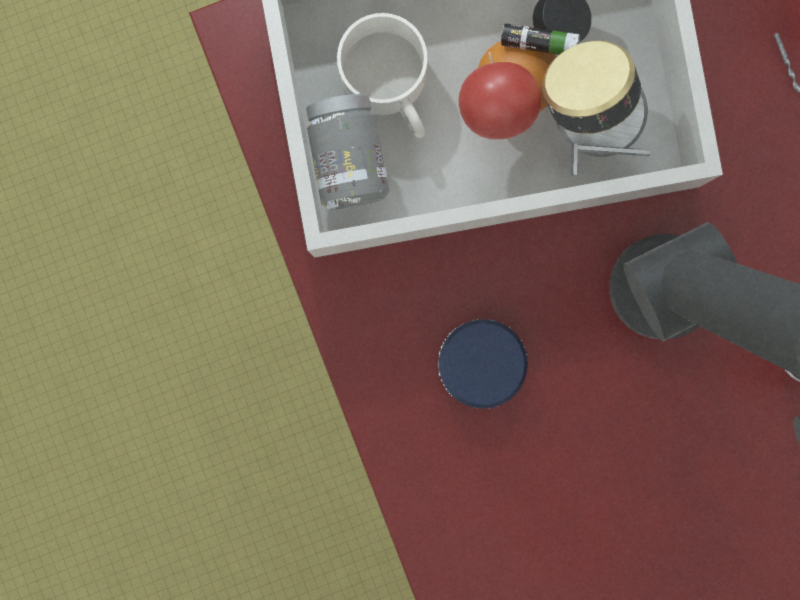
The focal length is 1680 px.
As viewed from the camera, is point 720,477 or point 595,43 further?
point 720,477

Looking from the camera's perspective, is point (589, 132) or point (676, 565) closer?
point (589, 132)

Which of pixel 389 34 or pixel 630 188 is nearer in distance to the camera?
pixel 630 188

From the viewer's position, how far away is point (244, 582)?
252.3cm

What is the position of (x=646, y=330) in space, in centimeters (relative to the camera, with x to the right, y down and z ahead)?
(23.4, 2.9, 159.7)

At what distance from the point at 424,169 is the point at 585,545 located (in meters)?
0.396

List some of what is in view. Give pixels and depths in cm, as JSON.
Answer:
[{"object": "can", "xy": [483, 363], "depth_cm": 159.6}, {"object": "jar", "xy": [346, 152], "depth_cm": 150.6}]

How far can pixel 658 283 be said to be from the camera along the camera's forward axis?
1.453 metres

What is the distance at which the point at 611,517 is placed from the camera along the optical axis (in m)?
1.627

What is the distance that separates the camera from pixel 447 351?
1596 millimetres

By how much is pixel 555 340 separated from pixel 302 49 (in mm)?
375

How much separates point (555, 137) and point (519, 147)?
36mm

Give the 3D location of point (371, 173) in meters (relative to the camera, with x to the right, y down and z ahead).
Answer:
(-0.026, -0.114, 1.511)

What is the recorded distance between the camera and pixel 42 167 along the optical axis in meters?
2.541

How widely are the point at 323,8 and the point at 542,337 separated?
38.4 centimetres

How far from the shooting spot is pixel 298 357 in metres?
2.532

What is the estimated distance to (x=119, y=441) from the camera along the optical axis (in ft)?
8.297

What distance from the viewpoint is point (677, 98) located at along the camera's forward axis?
1591 mm
